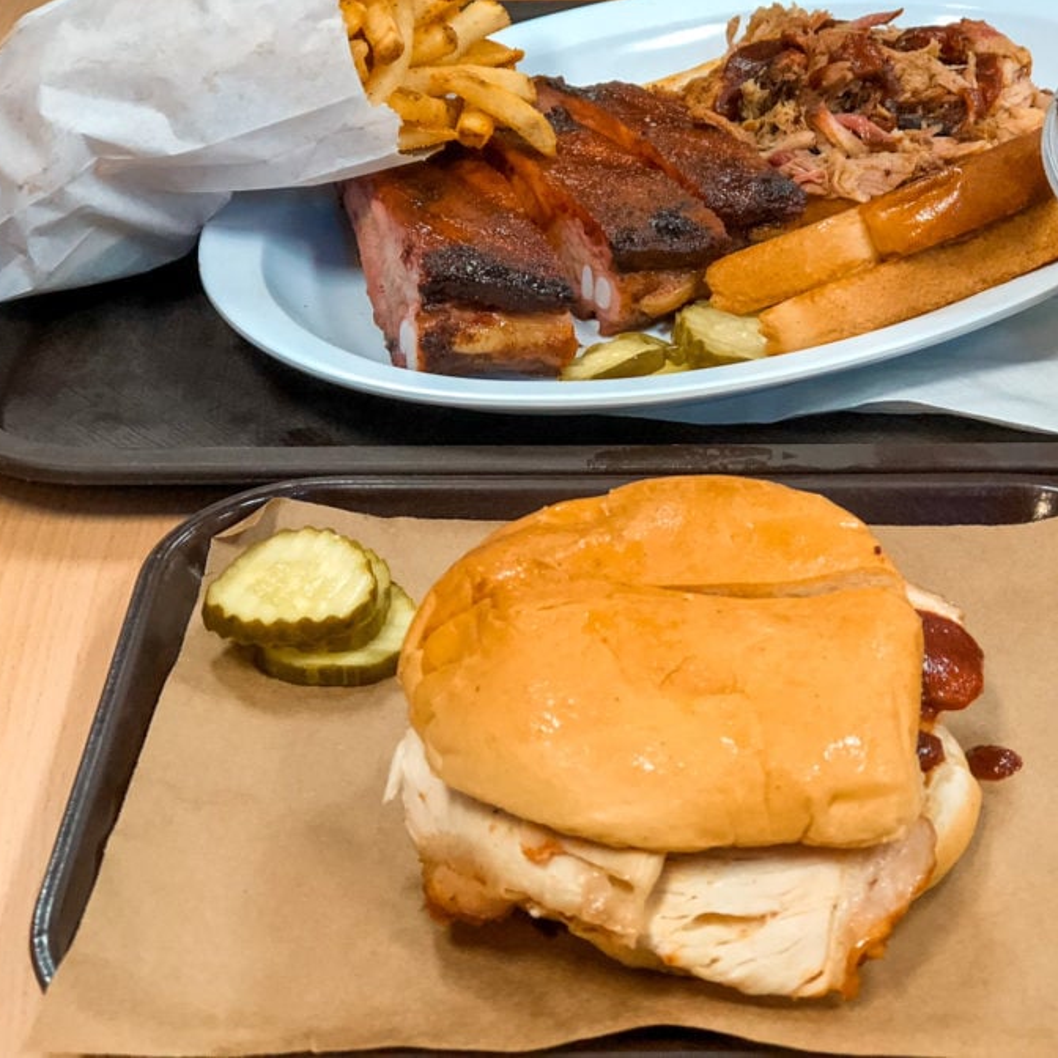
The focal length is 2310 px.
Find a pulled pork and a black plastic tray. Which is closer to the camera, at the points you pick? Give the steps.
Pulled pork: pixel (865, 95), depth ~ 74.2 cm
Black plastic tray: pixel (277, 418), depth ~ 64.4 cm
Depths: 64.4 < 74.2
Closer to the camera: black plastic tray
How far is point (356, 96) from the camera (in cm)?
65.7
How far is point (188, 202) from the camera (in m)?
0.68
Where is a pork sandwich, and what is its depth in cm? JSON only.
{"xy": [690, 732], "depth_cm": 48.5}
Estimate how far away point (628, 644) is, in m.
0.50
